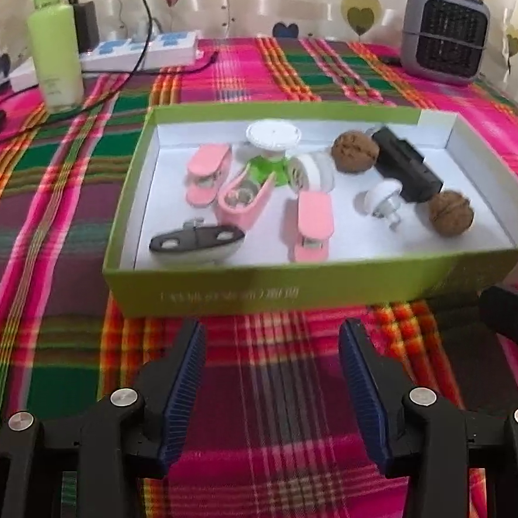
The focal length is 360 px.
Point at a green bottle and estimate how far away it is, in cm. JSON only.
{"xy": [55, 40], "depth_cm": 25.4}
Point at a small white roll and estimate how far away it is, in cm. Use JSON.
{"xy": [311, 172], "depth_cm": 20.1}
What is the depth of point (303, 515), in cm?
10.2
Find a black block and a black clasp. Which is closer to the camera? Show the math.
Black block: pixel (406, 172), depth: about 21.8 cm
Black clasp: pixel (196, 240), depth: about 16.3 cm
Compare the depths: 16.3 < 21.8
Closer to the camera: black clasp
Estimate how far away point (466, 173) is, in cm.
25.3
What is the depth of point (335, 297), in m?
0.159
